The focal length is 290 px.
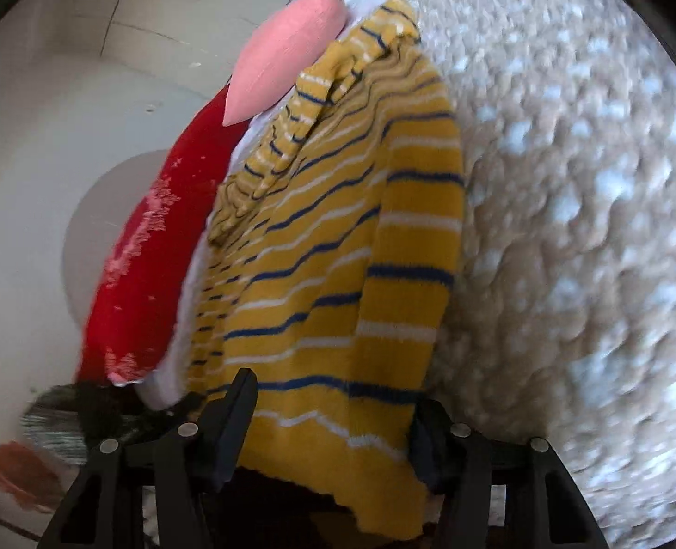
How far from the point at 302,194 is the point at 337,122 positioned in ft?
0.25

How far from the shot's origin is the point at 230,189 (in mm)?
378

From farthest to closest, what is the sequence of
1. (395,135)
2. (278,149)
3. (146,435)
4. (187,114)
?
(187,114)
(278,149)
(146,435)
(395,135)

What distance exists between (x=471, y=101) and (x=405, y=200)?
80 mm

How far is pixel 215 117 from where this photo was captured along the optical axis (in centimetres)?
78.7

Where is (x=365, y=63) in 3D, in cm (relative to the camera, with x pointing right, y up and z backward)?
(2.8, 19.2, -20.4)

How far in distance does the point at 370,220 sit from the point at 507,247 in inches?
2.58

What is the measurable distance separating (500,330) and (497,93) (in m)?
0.12

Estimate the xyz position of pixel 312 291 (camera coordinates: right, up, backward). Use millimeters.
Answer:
(-14, -9, -158)

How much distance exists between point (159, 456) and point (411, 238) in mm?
109

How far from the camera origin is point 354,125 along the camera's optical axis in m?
0.19

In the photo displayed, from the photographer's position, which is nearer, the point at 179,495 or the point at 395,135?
the point at 179,495

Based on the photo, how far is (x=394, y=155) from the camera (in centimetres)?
12.4

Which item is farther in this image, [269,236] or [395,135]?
[269,236]

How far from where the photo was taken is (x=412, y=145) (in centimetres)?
12.0

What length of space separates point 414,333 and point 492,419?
0.140 feet

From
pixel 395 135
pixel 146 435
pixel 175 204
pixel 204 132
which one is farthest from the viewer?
pixel 204 132

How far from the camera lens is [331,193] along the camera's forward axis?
182 millimetres

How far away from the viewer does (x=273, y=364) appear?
155 millimetres

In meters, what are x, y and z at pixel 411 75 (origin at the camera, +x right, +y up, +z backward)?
(0.051, 0.134, -0.152)

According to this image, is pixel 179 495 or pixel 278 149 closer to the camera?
pixel 179 495

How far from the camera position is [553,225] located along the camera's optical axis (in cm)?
7.7

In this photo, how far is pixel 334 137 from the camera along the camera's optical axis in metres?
0.20
